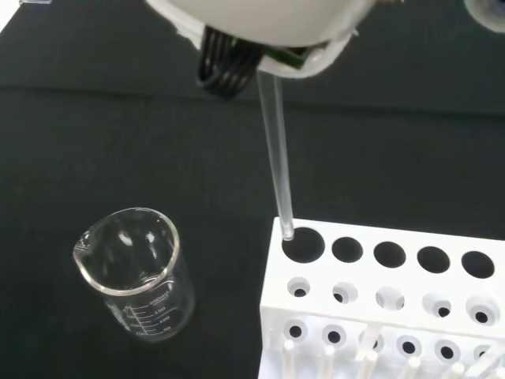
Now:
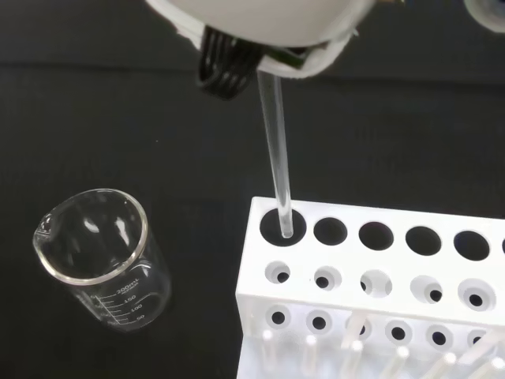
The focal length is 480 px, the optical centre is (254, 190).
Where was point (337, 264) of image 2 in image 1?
[353, 280]
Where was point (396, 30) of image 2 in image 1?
[404, 62]
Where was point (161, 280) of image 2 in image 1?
[185, 295]
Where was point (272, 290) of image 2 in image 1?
[294, 303]
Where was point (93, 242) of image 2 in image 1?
[126, 256]
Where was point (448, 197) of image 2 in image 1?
[455, 219]
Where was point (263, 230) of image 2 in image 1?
[285, 248]
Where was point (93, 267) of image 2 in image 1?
[125, 279]
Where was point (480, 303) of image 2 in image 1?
[485, 320]
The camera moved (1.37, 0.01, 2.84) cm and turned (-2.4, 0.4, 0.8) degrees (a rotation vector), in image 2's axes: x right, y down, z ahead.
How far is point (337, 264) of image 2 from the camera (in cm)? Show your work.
Same point in image 1: (353, 280)
Lens distortion: small
With the camera's turn undone = (353, 280) rotated by (2.4, -0.4, -0.8) degrees = (350, 258)
Shift in x = 350 − 337 = 13 px
Pixels from centre = 350 − 254 = 96 px
Depth = (focal length × move right − pixels from centre × move ahead) / shift = (480 × 1.37 − 96 × 2.84) / 13 = (657.6 − 272.64) / 13 = 384.96 / 13 = 29.6 cm
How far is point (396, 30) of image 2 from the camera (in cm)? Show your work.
Same point in image 1: (404, 62)
Lens distortion: small
With the camera's turn undone = (404, 62) rotated by (2.4, -0.4, -0.8) degrees = (400, 38)
Shift in y = 38 − 30 = 8 px, too small to triangulate
Estimated depth ≈ 55.6 cm
